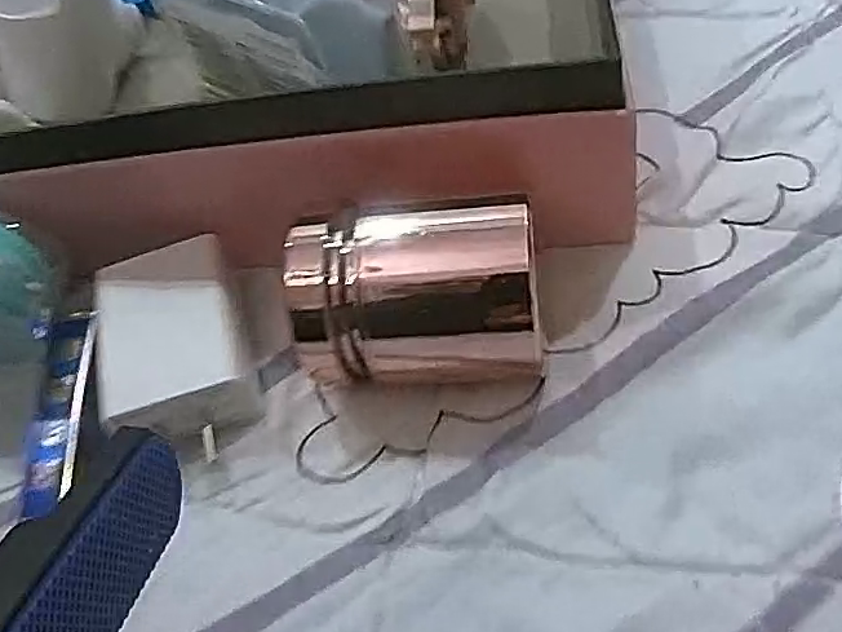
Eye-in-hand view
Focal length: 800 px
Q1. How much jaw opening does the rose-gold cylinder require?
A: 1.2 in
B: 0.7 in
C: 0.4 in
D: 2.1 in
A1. D: 2.1 in

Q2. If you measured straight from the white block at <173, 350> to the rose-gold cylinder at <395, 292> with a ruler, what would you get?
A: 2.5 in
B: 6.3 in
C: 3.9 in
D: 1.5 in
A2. A: 2.5 in

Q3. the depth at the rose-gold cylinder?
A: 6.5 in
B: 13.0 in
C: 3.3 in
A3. A: 6.5 in

